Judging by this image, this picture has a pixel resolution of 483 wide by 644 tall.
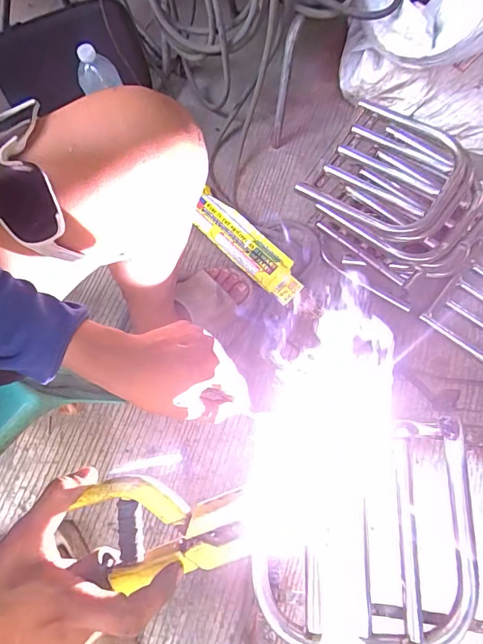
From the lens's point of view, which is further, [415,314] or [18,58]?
[18,58]

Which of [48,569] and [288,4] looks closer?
[48,569]

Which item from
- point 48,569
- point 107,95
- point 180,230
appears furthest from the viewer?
point 180,230

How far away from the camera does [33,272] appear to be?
421mm

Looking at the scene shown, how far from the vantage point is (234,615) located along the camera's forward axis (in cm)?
68.3

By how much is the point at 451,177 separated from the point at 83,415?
831 millimetres

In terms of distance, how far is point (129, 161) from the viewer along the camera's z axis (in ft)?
1.158

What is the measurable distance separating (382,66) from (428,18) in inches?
5.23

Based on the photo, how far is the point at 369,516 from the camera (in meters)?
0.722

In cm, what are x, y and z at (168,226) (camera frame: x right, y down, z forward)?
(-8.3, -11.0, 46.2)

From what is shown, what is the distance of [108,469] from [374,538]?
503mm

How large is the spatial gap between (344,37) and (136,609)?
1.063 meters

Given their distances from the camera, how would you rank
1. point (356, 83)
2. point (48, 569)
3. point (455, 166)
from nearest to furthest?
point (48, 569)
point (455, 166)
point (356, 83)

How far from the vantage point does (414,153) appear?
2.533 ft

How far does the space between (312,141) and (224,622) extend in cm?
101.5

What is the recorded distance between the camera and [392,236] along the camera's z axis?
2.387ft

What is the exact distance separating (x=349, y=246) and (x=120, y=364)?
0.588 meters

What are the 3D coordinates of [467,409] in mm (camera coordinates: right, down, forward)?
(419, 163, 748)

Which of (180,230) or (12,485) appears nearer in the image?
(180,230)

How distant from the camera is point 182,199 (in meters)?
0.431

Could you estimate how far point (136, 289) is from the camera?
92.8cm

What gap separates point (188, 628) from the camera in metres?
0.683

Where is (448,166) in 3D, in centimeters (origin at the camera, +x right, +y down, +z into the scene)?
(37.6, -28.2, 73.2)
